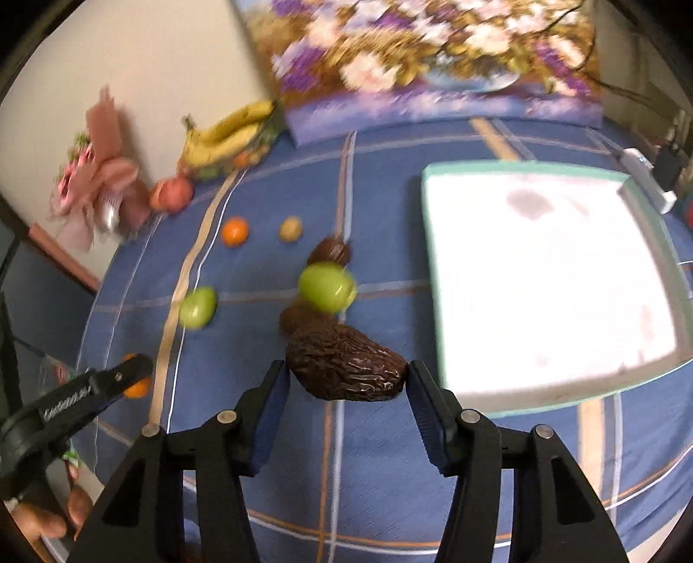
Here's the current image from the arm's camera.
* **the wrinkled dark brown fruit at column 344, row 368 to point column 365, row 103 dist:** 15.8 inches.
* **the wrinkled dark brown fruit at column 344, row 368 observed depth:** 4.3 inches.
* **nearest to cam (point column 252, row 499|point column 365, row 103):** Point column 252, row 499.
